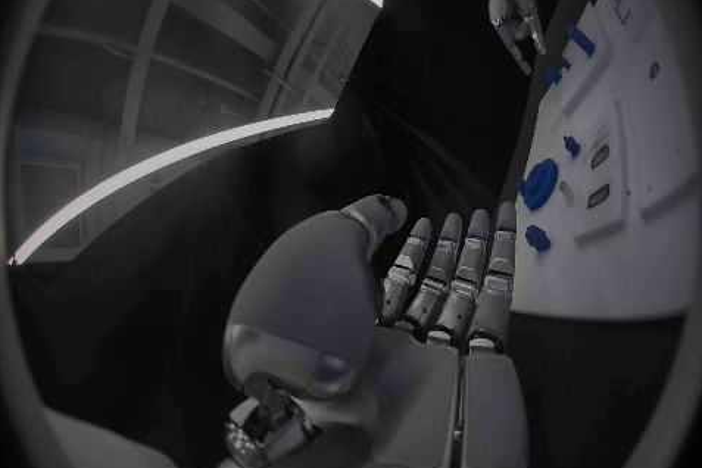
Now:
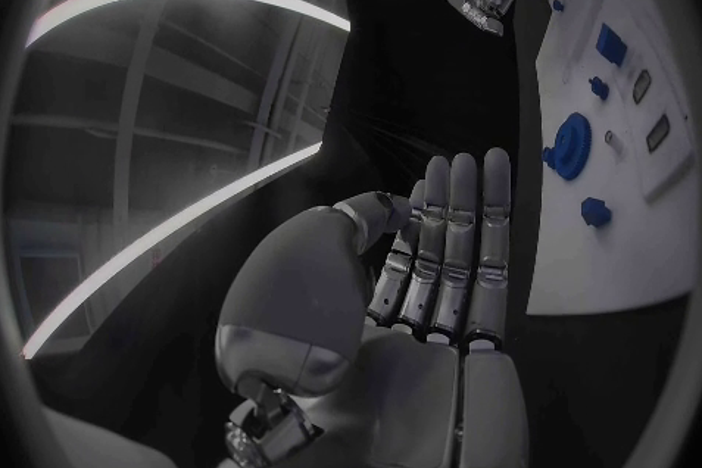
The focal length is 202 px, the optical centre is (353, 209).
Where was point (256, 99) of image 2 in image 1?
[277, 49]
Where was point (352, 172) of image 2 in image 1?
[358, 146]
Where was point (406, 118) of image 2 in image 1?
[420, 110]
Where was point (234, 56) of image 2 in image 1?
[262, 3]
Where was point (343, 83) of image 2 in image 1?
[365, 58]
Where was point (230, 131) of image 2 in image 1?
[246, 75]
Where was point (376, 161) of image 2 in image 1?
[382, 141]
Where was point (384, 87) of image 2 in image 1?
[404, 74]
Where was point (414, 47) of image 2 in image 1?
[440, 44]
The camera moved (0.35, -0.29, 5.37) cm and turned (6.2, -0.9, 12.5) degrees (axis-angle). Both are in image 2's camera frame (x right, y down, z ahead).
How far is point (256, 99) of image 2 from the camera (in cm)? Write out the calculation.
In image 1: (277, 49)
Lens distortion: too large to triangulate
Estimated depth ≈ 221.2 cm
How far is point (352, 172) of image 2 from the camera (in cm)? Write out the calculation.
In image 1: (358, 146)
Lens distortion: too large to triangulate
Estimated depth ≈ 141.7 cm
